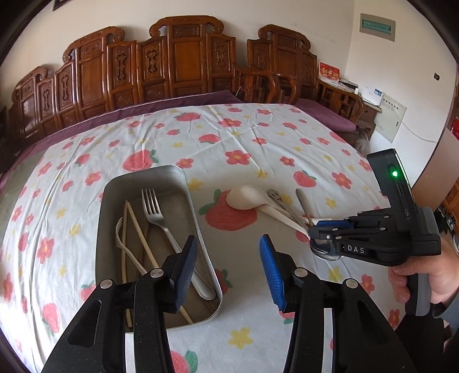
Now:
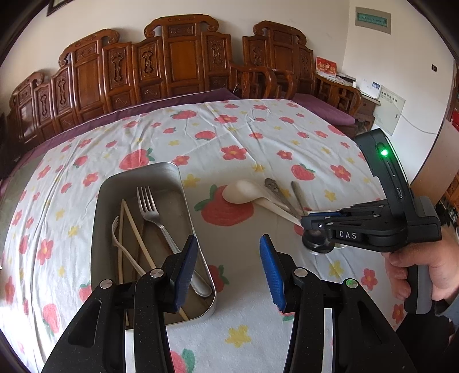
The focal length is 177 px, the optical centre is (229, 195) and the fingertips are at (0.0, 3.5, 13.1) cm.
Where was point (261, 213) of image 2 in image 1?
[264, 219]
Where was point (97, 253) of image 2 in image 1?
[102, 255]
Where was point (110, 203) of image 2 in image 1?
[113, 204]
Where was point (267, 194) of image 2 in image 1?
[270, 200]
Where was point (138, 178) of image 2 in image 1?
[143, 180]
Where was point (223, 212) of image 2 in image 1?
[227, 217]
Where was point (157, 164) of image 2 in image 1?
[163, 167]
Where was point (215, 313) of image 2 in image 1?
[218, 316]
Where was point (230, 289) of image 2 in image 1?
[233, 293]
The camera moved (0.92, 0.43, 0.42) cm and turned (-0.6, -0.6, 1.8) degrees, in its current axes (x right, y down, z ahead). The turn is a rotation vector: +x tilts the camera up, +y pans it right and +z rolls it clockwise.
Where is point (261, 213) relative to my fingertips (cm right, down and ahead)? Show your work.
Match in image 1: (264, 219)
Lens distortion: small
Corrected for the turn = (264, 219) rotated by (0.6, 0.6, -1.8) degrees = (267, 216)
Parallax in x = 267 - 261 = 6 px, too small to triangulate
Estimated depth ≈ 25.5 cm
Right of the camera = (x - centre x) × depth / focal length = (261 - 229) × 25.5 / 177 = 4.6 cm
Down from the camera = (y - centre y) × depth / focal length = (213 - 195) × 25.5 / 177 = 2.6 cm
Offset = (right, down, depth) - fingertips = (4.6, 2.6, 25.5) - (0.0, 3.5, 13.1) = (4.6, -0.9, 12.4) cm
Would closing now pinch that exact spot? no
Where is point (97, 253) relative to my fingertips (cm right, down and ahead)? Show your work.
Match in image 1: (102, 255)
Lens distortion: too large to triangulate
Estimated depth ≈ 15.0 cm
Right of the camera ≈ -14.7 cm
Down from the camera ≈ 6.5 cm
Offset = (right, down, depth) - fingertips = (-14.7, 6.5, 15.0) - (0.0, 3.5, 13.1) = (-14.7, 3.0, 1.9) cm
Would closing now pinch that exact spot? no
